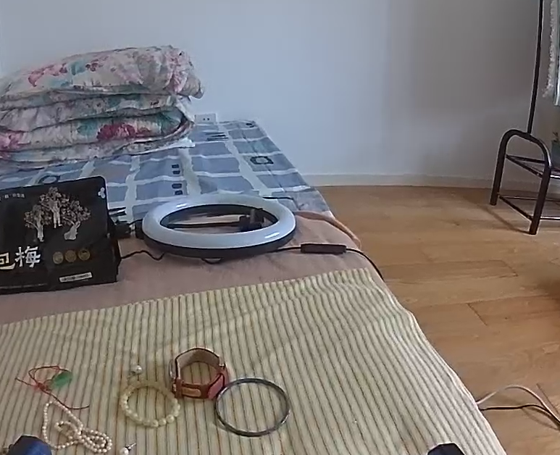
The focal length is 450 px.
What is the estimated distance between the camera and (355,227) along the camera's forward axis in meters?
1.61

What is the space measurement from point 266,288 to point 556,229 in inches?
67.60

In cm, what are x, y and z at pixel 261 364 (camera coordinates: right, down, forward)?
(-1.8, 13.9, 44.1)

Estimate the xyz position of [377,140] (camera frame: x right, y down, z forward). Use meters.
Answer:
(0.444, -0.404, 1.975)

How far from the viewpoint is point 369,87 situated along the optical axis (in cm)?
186.3

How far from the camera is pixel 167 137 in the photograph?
51.49 inches

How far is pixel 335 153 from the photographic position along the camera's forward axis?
196.6cm

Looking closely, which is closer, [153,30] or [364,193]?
[153,30]

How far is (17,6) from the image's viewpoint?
1.40m

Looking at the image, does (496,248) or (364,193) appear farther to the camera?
(364,193)

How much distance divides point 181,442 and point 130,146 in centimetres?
109.5

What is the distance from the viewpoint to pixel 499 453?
0.35m

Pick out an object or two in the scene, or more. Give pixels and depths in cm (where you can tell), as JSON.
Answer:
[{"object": "green pendant", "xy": [55, 382], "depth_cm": 39.6}, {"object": "black snack bag", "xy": [38, 245], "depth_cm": 55.4}, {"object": "ring light", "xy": [219, 225]}, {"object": "clothes rack", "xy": [539, 0]}, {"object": "cream bead bracelet", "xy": [148, 405]}, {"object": "dark bangle", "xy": [252, 406]}]

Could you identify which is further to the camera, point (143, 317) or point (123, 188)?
point (123, 188)

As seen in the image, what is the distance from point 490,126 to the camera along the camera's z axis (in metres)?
2.04

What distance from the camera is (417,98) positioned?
192.2 cm

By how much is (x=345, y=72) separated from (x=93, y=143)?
1.09 m

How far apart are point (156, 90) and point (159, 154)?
0.19 metres
